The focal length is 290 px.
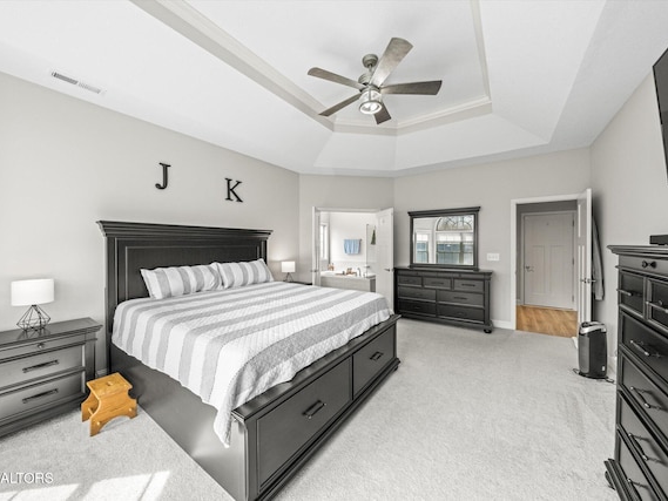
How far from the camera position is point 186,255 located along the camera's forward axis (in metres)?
3.56

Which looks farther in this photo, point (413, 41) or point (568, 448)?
point (413, 41)

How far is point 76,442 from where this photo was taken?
6.61 feet

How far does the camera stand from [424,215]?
5560mm

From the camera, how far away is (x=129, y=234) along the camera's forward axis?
299 cm

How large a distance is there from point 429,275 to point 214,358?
4138 mm

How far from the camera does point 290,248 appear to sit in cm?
534

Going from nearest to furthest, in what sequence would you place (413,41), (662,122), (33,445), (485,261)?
(662,122)
(33,445)
(413,41)
(485,261)

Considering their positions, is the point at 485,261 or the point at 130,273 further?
the point at 485,261

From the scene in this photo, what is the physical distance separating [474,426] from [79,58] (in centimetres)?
428

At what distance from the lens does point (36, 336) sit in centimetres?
218

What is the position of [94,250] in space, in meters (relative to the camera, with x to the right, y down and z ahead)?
(-2.40, 0.00, 2.85)

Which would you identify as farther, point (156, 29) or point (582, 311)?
point (582, 311)

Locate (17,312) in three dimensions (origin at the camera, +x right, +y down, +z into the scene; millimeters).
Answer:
(-2693, 528, 2385)

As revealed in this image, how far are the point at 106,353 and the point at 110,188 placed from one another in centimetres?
170

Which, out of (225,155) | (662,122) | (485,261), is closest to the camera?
(662,122)

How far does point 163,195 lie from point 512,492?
406 cm

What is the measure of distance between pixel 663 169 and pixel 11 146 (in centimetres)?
522

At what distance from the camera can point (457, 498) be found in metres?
1.65

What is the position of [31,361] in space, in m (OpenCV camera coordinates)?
(-2.30, 0.85, 2.14)

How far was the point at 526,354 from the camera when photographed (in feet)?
12.3

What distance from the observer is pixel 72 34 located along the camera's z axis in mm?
2140

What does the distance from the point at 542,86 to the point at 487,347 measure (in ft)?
10.0
